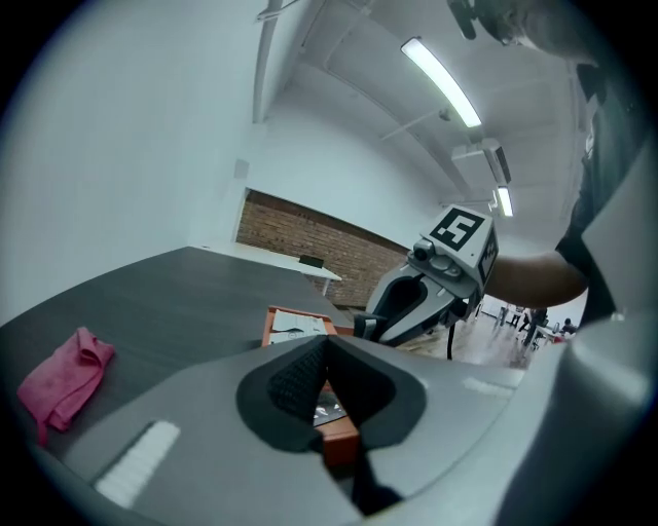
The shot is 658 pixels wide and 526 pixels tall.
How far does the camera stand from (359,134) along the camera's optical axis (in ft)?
6.003

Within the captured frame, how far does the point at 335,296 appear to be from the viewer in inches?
92.13

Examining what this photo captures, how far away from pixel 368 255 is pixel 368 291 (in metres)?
0.634

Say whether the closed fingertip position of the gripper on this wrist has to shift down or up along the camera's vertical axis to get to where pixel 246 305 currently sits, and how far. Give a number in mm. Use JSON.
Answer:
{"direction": "down", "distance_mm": 74}

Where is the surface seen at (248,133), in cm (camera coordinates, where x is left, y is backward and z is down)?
(75.1, -116.8, -126.7)

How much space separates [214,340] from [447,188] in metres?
4.104

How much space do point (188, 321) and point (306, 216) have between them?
1822 mm

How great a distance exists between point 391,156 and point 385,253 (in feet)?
5.318

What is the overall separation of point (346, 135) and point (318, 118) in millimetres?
446

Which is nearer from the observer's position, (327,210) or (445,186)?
(327,210)

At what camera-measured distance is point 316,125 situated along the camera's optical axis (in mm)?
1589

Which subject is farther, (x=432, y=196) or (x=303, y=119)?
(x=432, y=196)

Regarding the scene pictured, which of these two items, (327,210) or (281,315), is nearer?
(281,315)

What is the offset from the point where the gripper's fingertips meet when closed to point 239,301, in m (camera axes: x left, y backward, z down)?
(0.265, -0.313, 0.065)

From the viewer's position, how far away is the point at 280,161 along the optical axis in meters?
1.546

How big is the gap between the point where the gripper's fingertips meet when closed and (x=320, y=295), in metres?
0.593

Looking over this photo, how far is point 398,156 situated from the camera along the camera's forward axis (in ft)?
7.120

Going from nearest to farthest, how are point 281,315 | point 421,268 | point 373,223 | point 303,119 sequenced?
point 421,268 → point 281,315 → point 303,119 → point 373,223

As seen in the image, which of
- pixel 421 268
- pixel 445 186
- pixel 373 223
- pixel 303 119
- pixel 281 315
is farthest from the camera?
pixel 445 186

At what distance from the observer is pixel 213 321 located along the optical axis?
11.64 inches

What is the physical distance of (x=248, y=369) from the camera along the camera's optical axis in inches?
2.52

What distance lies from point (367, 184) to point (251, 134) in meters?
1.595

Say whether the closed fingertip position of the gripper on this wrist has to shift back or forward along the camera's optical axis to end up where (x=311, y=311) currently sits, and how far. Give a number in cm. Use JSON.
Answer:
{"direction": "forward", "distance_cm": 39.5}

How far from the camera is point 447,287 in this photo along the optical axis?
0.137 metres

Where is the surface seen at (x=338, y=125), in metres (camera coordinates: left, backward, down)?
(-0.184, -1.694, -1.841)

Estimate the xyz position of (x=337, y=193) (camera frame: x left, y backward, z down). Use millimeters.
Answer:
(-162, -1905, -886)

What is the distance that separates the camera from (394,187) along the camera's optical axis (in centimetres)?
224.3
